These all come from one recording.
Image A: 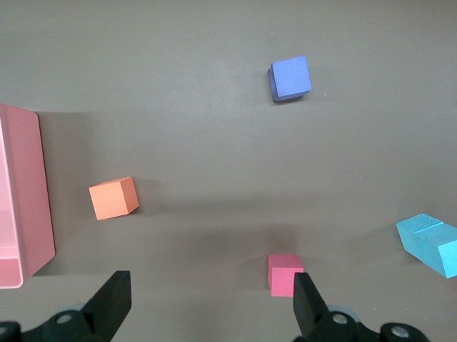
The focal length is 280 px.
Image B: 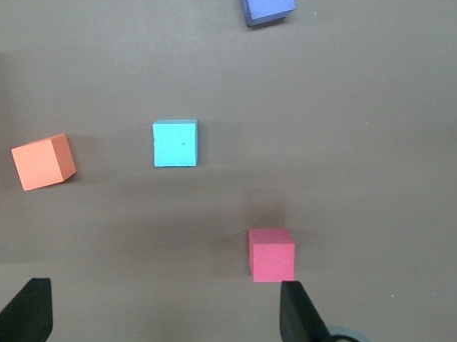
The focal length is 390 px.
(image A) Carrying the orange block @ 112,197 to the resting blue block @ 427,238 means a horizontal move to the right in the frame.
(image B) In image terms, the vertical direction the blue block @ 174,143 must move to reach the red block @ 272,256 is down.
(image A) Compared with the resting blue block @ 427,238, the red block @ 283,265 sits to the left in the photo.
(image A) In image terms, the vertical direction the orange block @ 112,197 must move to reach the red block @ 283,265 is down.
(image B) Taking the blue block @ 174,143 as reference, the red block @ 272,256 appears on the right side in the photo.
